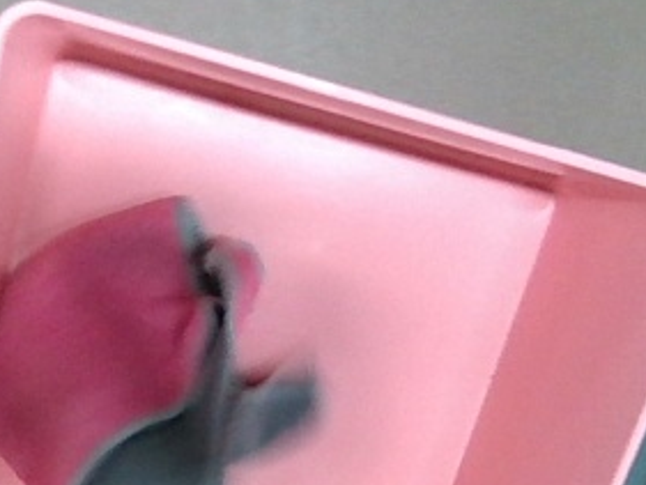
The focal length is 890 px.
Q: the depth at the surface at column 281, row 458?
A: 15.6 inches, roughly.
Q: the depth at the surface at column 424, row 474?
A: 16.2 inches, roughly.
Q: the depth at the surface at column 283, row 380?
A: 15.3 inches, roughly.
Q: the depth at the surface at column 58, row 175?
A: 13.9 inches, roughly.
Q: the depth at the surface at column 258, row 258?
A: 14.7 inches, roughly.
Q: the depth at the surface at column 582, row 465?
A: 13.1 inches, roughly.
